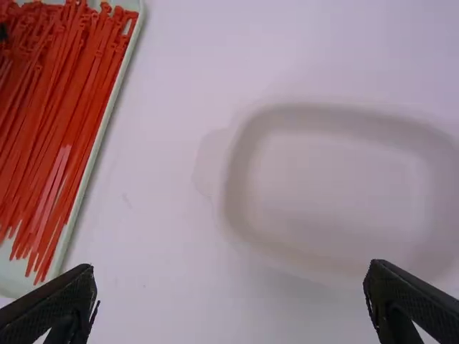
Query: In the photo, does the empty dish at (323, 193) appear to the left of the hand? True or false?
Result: False.
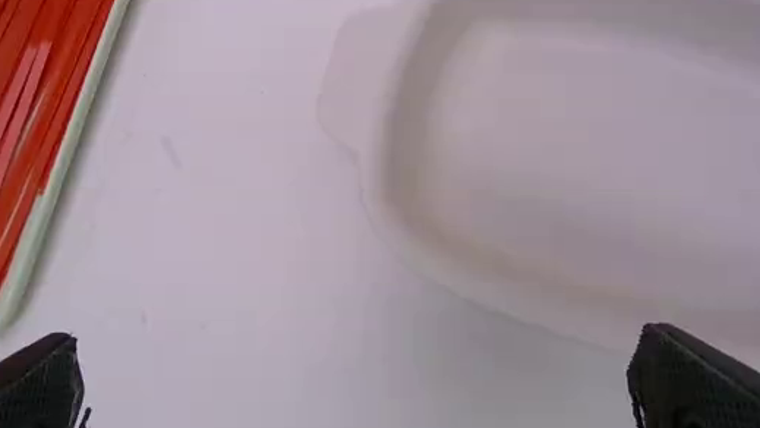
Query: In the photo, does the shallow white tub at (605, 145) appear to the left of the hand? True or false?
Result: False.
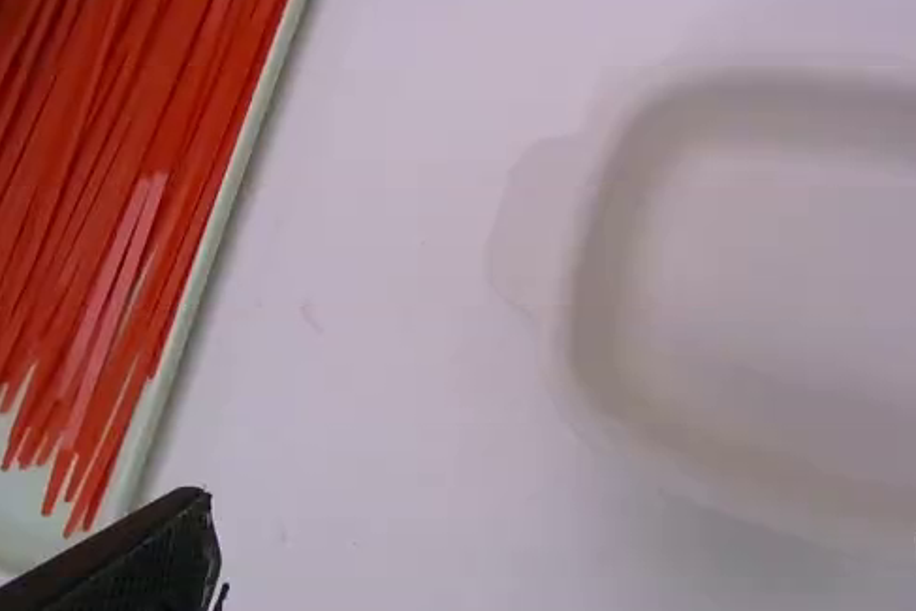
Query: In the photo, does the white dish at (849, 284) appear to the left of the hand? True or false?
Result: False.
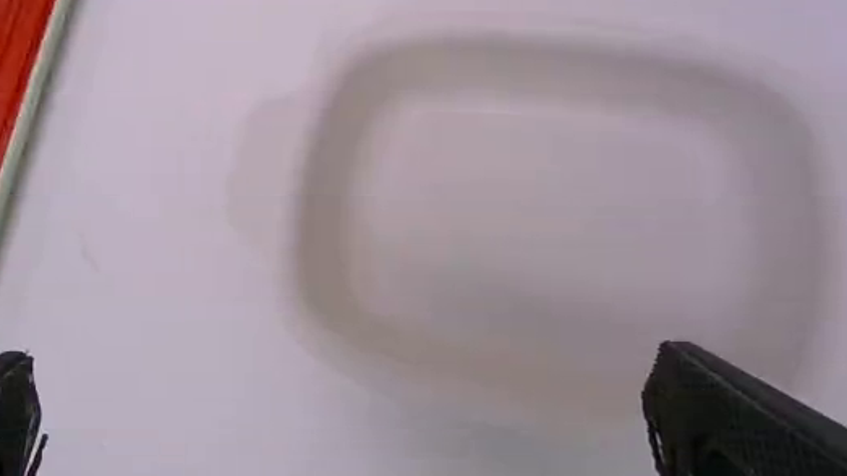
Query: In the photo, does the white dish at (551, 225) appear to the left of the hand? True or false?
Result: False.
